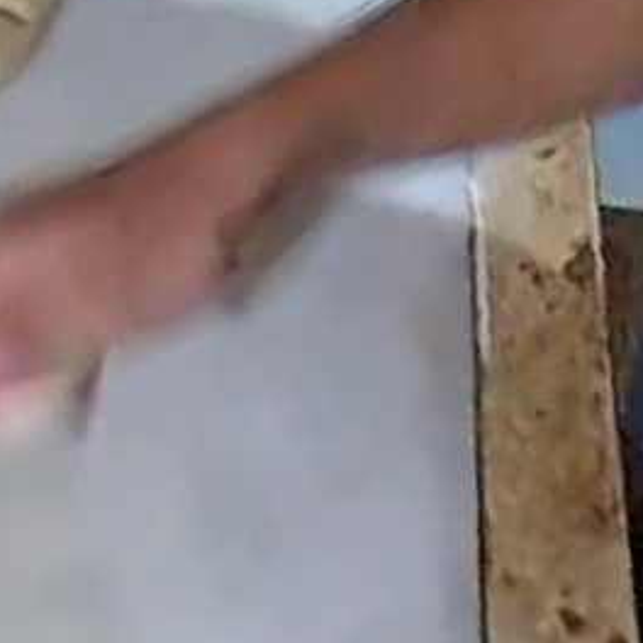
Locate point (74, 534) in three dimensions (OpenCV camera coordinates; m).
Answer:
(-0.106, 0.091, 0.592)

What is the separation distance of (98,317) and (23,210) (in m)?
0.045

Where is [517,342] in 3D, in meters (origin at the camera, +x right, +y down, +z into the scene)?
(0.093, 0.010, 0.656)

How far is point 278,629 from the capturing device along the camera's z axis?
0.598 meters

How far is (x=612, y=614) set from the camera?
575 mm

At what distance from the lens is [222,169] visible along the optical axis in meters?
0.479

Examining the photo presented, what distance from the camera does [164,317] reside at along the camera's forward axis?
488 millimetres

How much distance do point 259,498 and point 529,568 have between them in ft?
0.393

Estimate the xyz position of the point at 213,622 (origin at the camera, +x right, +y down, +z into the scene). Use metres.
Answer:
(-0.047, 0.128, 0.592)

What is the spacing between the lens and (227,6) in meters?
0.805

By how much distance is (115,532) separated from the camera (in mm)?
595

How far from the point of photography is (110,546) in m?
0.592

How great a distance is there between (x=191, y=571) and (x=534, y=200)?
0.249 metres

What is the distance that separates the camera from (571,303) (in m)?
0.678

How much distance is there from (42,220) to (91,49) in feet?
1.071

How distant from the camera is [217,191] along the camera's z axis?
0.479 m

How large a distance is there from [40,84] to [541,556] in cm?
37.3
